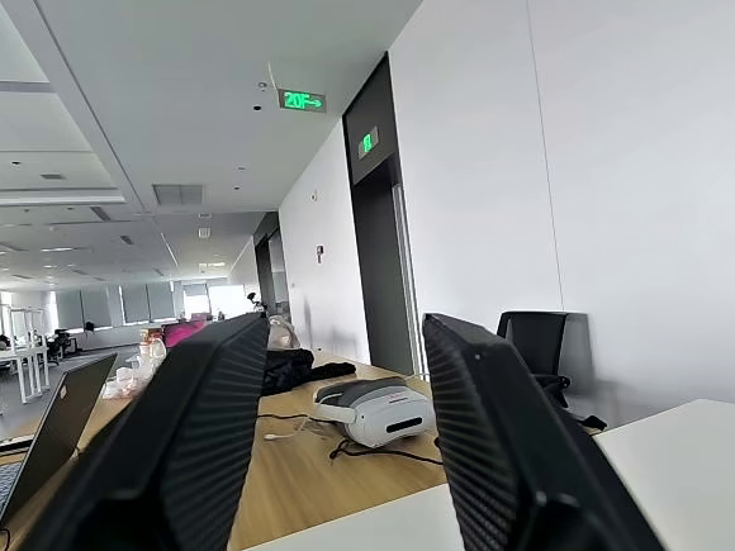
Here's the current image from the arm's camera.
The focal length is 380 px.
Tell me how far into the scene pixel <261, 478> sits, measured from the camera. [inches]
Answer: 24.0 inches from the camera.
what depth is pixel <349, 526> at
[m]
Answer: Pixel <349, 526> sits about 0.448 meters away.
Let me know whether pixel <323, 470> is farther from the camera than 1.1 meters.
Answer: no
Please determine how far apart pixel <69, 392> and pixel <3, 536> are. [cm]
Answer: Approximately 21.9 centimeters.
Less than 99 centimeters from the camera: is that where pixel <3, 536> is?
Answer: yes
